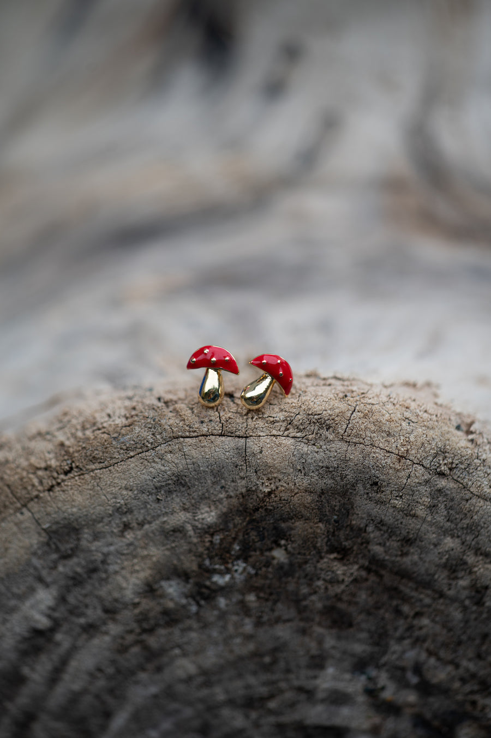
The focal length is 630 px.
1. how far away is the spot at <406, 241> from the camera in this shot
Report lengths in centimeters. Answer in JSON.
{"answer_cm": 15.4}
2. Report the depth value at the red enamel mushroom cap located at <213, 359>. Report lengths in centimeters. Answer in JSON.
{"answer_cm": 11.6}
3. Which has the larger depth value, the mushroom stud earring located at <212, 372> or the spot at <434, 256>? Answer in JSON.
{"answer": "spot at <434, 256>"}
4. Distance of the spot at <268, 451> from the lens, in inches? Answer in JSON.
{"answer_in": 4.2}
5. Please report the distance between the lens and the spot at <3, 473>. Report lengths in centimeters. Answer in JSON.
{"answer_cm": 11.0}
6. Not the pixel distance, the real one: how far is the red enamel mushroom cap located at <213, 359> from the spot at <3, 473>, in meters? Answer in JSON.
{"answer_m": 0.042}
